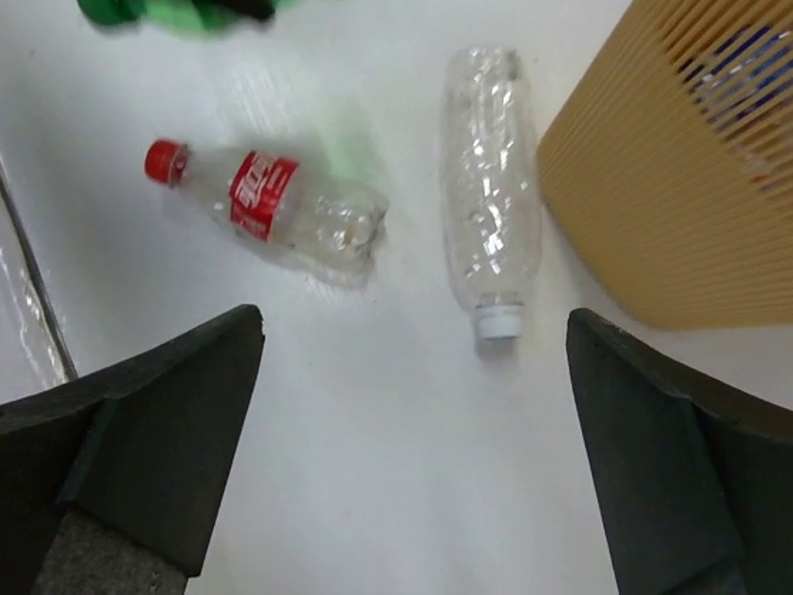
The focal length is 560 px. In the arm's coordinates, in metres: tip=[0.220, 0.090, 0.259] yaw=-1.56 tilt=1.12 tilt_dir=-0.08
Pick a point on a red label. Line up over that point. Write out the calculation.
Red label: pixel (260, 181)
Spot straight below the gripper: (358, 359)
Offset right in the picture ≈ -0.069 m
Offset up in the picture ≈ 0.106 m
Picture right, in the arm's axes = (cos(yaw), sin(yaw)) = (cos(-1.56), sin(-1.56)) = (0.011, -1.000)
Picture up, in the arm's axes = (-sin(yaw), cos(yaw)) = (1.000, 0.011)
Move = offset right · picture right + offset up · picture up = -0.069 · (0.011, -1.000) + 0.106 · (1.000, 0.011) = (0.105, 0.070) m
Target = tip + move = (0.220, 0.090) + (0.105, 0.070) = (0.325, 0.160) m
Distance to move = √(0.105² + 0.070²) = 0.126 m
Lined up already (within 0.02 m)? 0.126 ≥ 0.02, so no
